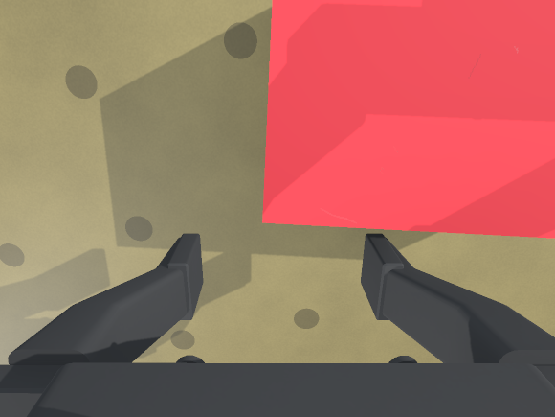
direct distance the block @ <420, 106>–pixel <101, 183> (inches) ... 4.6
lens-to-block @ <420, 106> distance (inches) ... 3.4
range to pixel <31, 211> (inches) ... 5.8
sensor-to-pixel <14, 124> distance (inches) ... 5.3
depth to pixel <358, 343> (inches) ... 6.8
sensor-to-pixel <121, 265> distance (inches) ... 6.2
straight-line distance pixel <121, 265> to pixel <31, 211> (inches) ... 1.6
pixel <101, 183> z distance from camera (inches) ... 5.6
